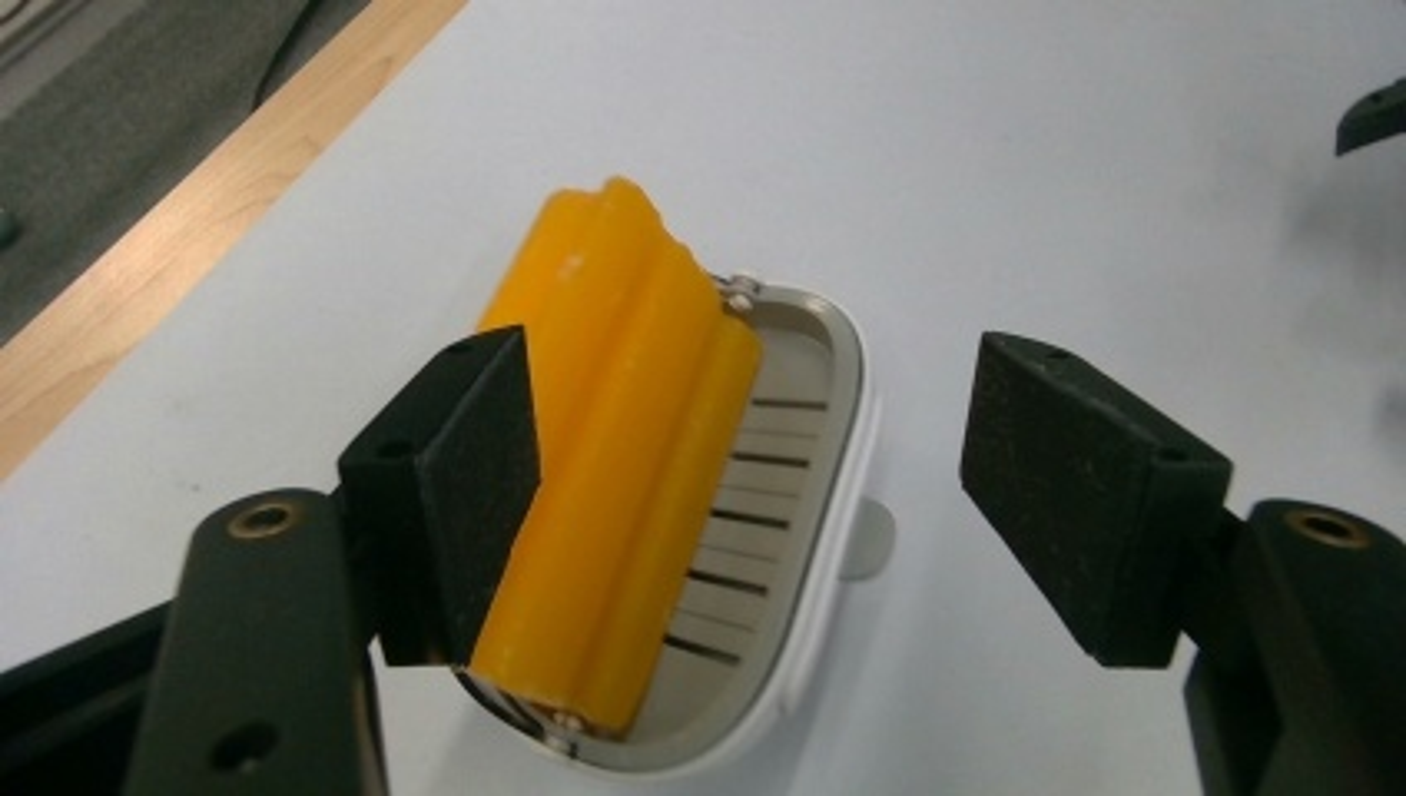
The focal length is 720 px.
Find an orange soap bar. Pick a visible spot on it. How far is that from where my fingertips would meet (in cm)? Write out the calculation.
Where the fingertips would meet: at (735, 367), depth: about 10.8 cm
Orange soap bar: at (641, 356), depth: about 17.0 cm
Ahead = object depth - fingertip depth = 17.0 - 10.8 = 6.2 cm
Right of the fingertips: about -1.9 cm
Down from the fingertips: about -0.5 cm
Straight-line distance = sqrt(ahead^2 + right^2 + down^2) = sqrt(6.2^2 + (-1.9)^2 + (-0.5)^2) = 6.5 cm
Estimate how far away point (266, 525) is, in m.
0.073
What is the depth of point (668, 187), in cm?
27.8
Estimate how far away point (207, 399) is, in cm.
24.0
